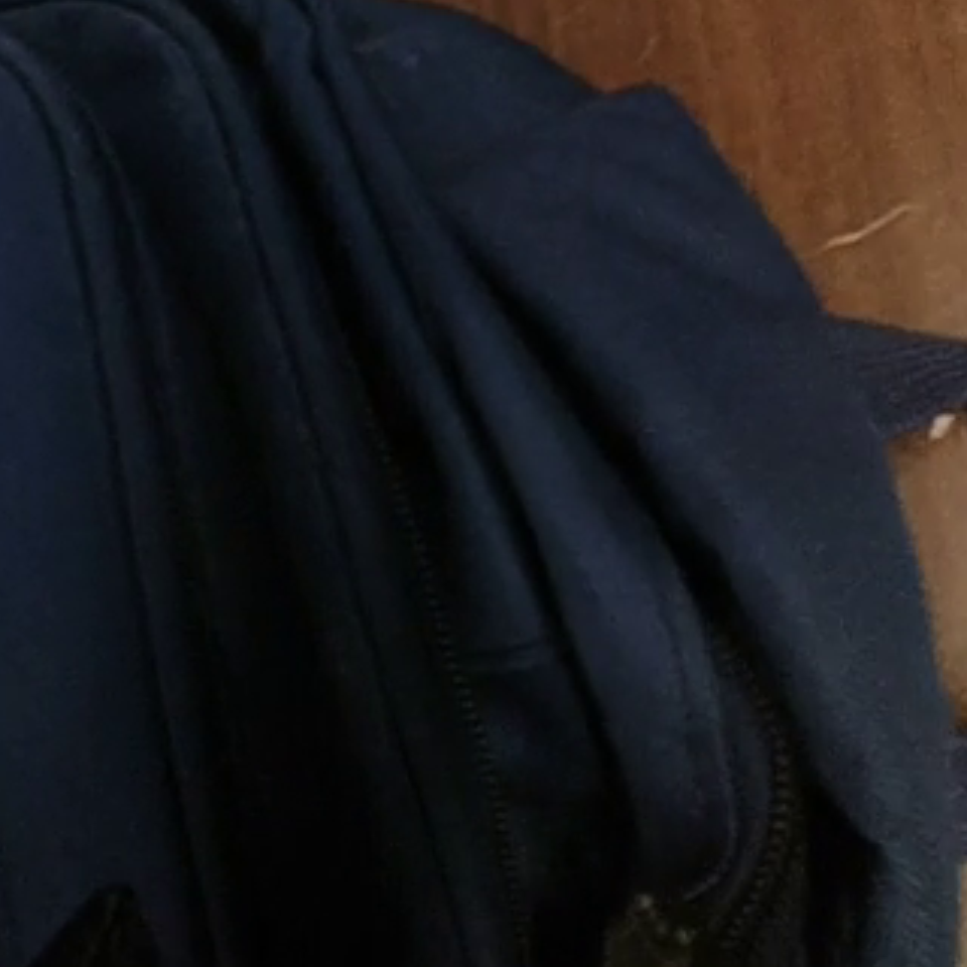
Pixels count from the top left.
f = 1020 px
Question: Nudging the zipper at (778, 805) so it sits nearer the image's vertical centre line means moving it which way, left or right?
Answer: left

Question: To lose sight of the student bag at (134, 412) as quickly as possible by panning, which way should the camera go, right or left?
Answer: right

